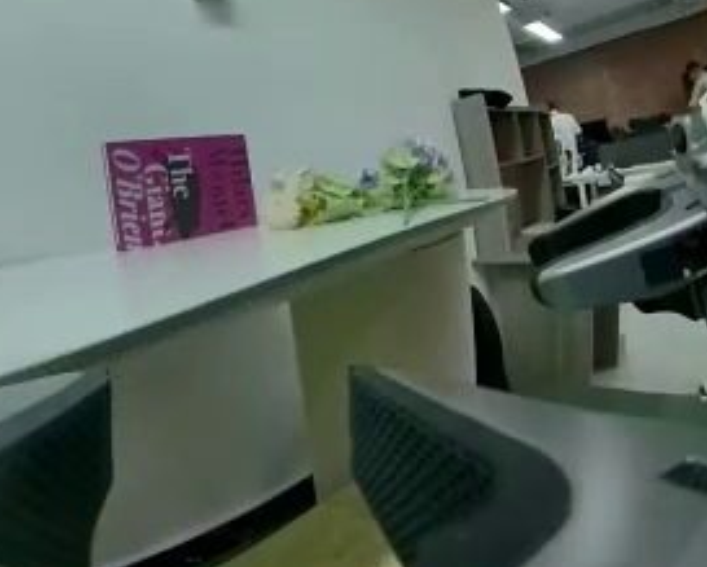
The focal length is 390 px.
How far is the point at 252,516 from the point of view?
89.5cm

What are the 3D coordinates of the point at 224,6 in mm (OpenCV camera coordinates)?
(-270, -637, 716)

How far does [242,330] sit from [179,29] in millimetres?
666

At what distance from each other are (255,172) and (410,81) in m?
0.776

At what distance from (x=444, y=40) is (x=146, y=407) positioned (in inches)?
66.98

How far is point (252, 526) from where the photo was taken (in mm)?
899

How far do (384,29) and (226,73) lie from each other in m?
0.716

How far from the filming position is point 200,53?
0.684 m

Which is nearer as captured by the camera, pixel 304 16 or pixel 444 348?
pixel 444 348

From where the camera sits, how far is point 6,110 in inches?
16.56

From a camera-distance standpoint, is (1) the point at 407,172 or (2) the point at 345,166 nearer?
(1) the point at 407,172

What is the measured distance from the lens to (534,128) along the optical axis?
1.816m

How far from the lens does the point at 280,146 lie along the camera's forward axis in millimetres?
860

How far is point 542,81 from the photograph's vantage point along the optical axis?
4.879 metres

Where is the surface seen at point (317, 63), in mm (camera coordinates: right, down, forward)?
(-72, -584, 943)

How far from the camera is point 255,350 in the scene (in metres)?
0.849

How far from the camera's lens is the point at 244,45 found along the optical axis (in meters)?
0.767

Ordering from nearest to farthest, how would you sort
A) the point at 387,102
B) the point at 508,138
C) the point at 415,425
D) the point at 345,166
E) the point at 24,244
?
the point at 415,425 < the point at 24,244 < the point at 345,166 < the point at 387,102 < the point at 508,138

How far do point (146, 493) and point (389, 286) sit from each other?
63.5 cm

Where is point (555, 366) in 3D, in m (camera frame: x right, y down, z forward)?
(0.770, 0.330, 1.539)

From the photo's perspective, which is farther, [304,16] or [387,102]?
[387,102]

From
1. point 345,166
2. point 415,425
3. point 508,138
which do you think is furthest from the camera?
point 508,138

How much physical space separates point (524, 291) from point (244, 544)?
119.9 centimetres
